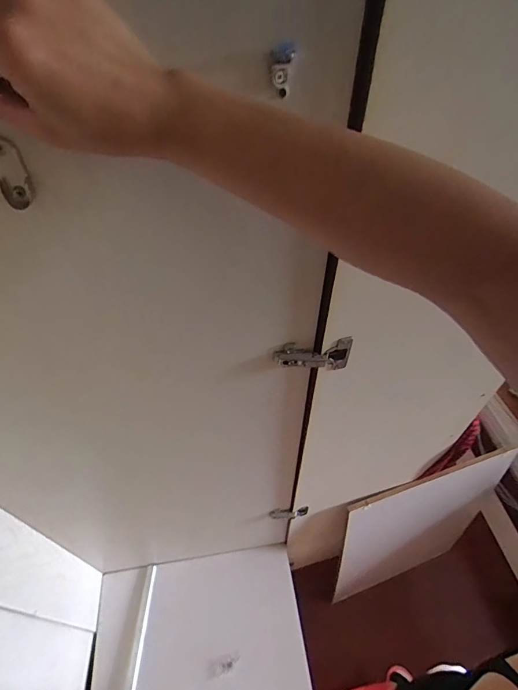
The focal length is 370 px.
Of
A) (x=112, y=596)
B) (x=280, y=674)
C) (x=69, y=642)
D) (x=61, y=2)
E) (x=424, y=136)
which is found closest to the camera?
(x=61, y=2)

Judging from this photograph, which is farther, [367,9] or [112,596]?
[112,596]

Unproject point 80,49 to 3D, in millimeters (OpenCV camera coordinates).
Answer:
(-93, -154, 192)

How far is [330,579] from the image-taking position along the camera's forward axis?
1.55 meters

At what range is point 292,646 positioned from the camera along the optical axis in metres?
1.01

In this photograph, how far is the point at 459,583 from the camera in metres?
1.52

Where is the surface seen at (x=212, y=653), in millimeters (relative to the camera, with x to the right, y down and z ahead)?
(-123, 819, 979)

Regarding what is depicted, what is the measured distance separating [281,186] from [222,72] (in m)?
0.11

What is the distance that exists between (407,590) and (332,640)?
373 mm

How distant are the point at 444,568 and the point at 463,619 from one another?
0.19 metres

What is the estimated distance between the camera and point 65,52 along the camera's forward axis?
0.19 meters

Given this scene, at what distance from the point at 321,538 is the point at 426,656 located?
2.638 feet

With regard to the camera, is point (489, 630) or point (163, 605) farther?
point (489, 630)

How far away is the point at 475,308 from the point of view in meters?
0.24

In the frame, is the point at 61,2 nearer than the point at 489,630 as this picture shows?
Yes

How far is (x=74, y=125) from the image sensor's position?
8.40 inches

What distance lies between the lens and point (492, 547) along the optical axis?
1.59m

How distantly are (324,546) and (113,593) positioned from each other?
658 mm

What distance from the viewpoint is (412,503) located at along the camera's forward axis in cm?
137.0

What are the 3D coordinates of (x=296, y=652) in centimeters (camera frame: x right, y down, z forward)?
(10.2, 83.3, 99.9)

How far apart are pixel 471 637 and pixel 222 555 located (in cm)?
113.0

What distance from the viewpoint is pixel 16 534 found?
2.330 feet

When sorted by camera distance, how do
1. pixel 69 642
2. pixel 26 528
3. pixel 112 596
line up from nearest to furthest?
pixel 26 528 → pixel 69 642 → pixel 112 596
